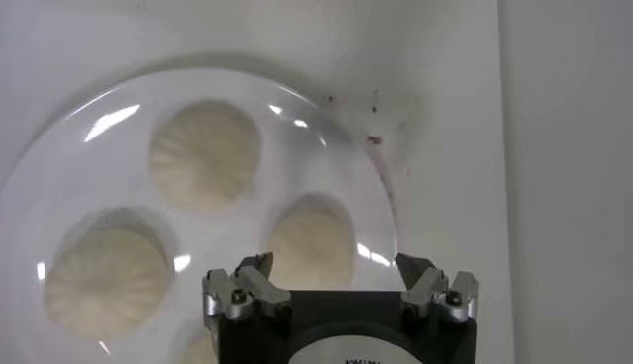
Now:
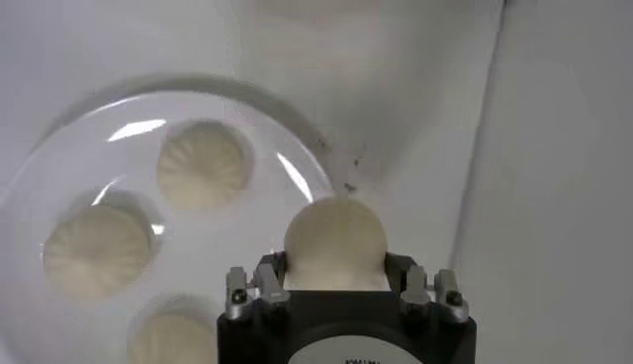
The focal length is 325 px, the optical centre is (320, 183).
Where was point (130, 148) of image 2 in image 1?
[114, 154]
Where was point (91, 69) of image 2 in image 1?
[48, 77]
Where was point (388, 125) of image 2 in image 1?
[398, 58]
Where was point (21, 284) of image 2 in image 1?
[32, 341]
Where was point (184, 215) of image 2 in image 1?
[197, 216]
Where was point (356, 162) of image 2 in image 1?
[374, 109]
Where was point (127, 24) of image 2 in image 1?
[74, 16]
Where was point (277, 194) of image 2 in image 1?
[295, 166]
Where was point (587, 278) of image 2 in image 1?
out of view
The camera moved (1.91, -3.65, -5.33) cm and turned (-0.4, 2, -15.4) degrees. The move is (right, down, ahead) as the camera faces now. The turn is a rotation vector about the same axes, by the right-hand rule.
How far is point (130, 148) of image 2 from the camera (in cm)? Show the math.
Same point in image 1: (114, 154)
Lens distortion: small
Corrected for the turn = (114, 154) rotated by (0.4, -2, 15.4) degrees = (114, 95)
Shift in y = 95 - 148 = -53 px
Pixels from centre = 95 - 183 = -88 px
Depth = (focal length × move down - pixels from centre × move ahead) / shift = (325 × (-3.65) - (-88) × (-5.33)) / (-53) = (-1186.25 - 469.04) / (-53) = -1655.29 / (-53) = 31.2 cm
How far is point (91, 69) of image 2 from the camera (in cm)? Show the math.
Same point in image 1: (48, 77)
Lens distortion: small
Corrected for the turn = (48, 77) rotated by (0.4, -2, 15.4) degrees = (67, -1)
Shift in y = -1 - 69 = -70 px
Pixels from centre = -1 - 183 = -184 px
Depth = (focal length × move down - pixels from centre × move ahead) / shift = (325 × (-3.65) - (-184) × (-5.33)) / (-70) = (-1186.25 - 980.72) / (-70) = -2166.97 / (-70) = 31.0 cm
